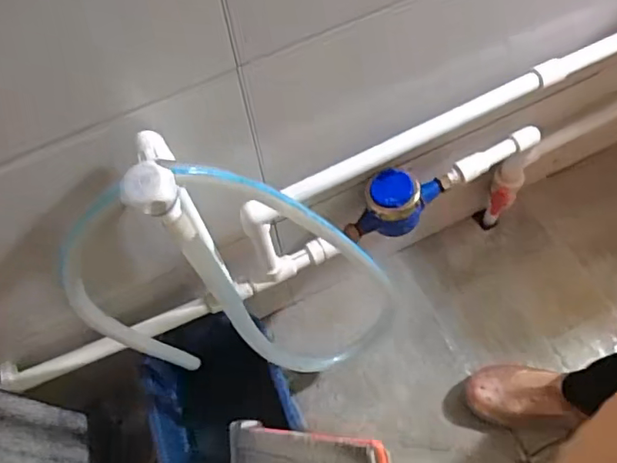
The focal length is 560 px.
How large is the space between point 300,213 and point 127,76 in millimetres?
333

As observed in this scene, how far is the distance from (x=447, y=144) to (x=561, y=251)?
1.228 feet

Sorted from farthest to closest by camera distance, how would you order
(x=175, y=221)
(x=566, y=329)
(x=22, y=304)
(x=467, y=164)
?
(x=566, y=329), (x=467, y=164), (x=22, y=304), (x=175, y=221)

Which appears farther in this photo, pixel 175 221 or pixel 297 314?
pixel 297 314

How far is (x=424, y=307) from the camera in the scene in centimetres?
100.9

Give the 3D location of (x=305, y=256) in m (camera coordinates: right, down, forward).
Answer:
(-0.005, 0.036, 0.818)

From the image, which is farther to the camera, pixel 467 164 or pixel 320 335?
pixel 320 335

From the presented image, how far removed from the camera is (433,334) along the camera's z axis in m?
1.01

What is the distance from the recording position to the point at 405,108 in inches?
31.17

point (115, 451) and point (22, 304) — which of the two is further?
point (115, 451)

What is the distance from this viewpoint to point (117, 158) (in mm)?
567

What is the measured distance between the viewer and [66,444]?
2.623 feet

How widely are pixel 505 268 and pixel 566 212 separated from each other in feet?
0.59

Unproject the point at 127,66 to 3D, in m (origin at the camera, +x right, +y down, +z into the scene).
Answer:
(-0.241, -0.219, 0.746)

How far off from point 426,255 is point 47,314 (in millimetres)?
650

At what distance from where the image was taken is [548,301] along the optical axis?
101.2 centimetres

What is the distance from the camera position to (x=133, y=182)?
1.503ft

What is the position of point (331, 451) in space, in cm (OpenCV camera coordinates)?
(2.2, 21.7, 55.5)

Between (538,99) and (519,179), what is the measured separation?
13.2 cm

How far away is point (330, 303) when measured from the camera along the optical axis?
1.02 meters

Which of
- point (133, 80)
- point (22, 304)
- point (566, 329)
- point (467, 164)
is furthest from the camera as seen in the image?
point (566, 329)

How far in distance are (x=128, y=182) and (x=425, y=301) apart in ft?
2.20

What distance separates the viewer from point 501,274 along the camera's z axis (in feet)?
3.40
